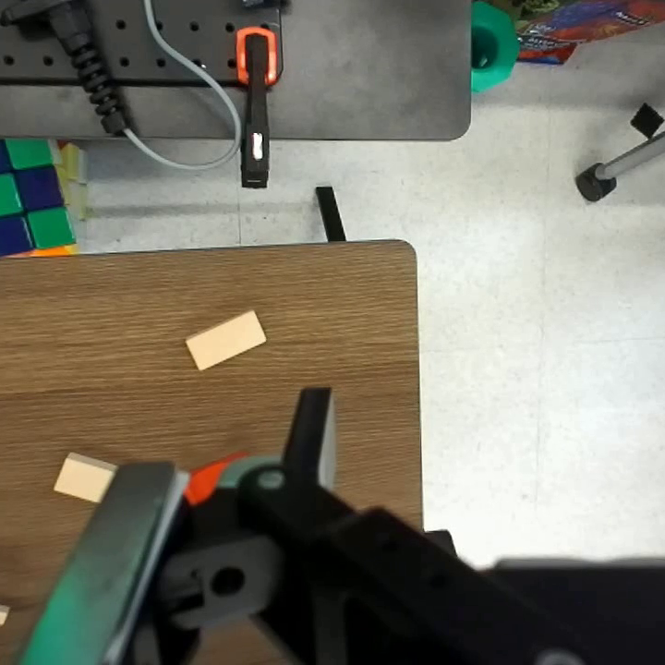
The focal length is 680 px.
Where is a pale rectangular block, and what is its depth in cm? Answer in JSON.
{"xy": [225, 340], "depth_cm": 55.7}
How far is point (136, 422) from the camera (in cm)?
56.5
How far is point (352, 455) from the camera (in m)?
0.616
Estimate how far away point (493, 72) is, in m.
1.090
